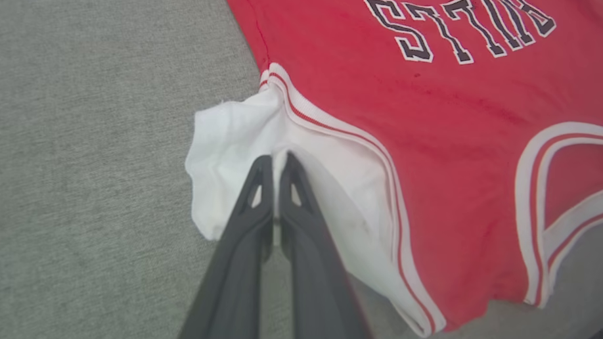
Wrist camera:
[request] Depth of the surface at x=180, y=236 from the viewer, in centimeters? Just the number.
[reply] 15
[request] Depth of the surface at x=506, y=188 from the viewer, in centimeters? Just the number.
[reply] 19
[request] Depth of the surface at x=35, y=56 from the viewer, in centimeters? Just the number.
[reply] 18
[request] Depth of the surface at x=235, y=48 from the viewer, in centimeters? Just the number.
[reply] 20
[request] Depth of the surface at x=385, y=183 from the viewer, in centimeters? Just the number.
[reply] 17
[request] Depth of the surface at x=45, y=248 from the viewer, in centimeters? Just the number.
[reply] 14
